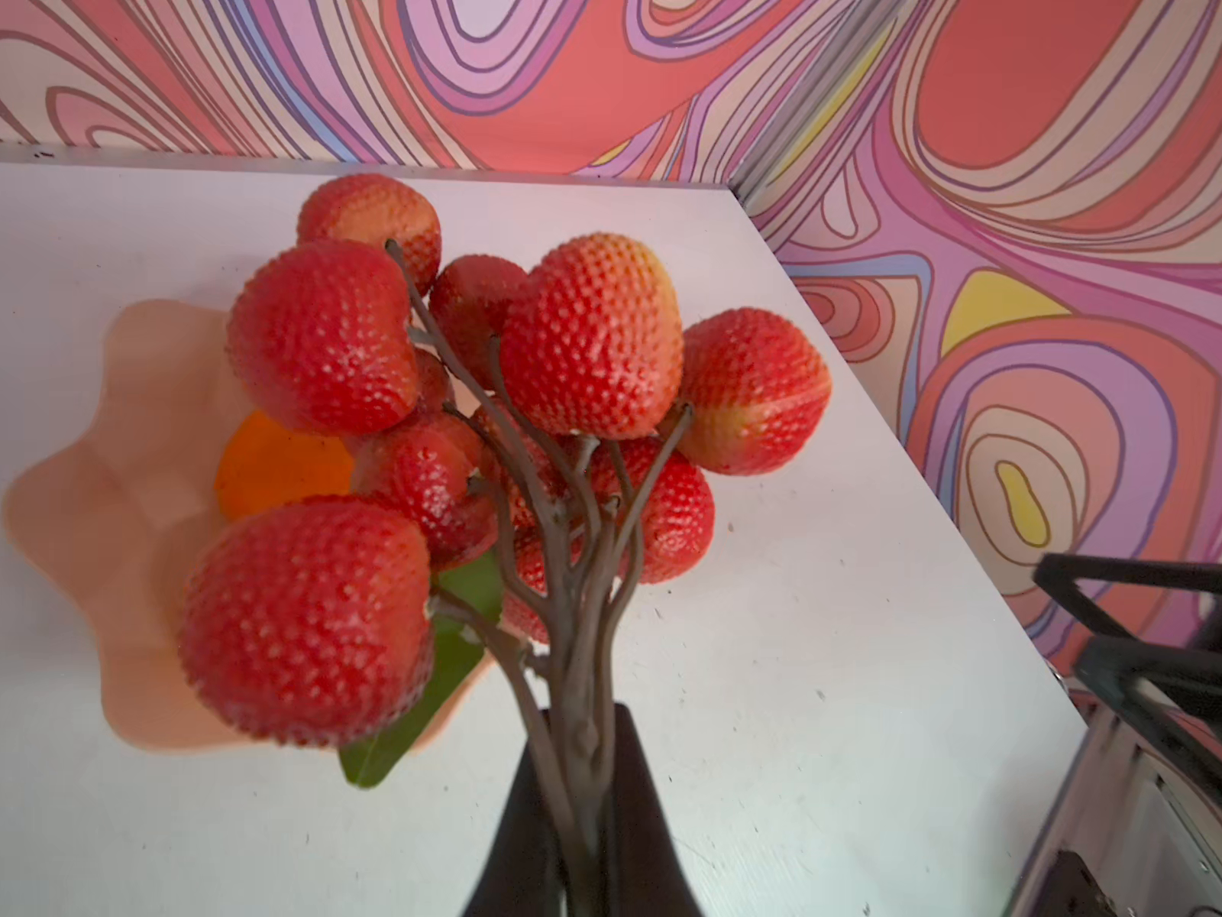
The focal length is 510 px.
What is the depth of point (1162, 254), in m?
0.46
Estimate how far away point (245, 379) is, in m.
0.08
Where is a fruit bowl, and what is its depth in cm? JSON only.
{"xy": [111, 517], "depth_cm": 22.9}
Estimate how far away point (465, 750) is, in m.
0.29
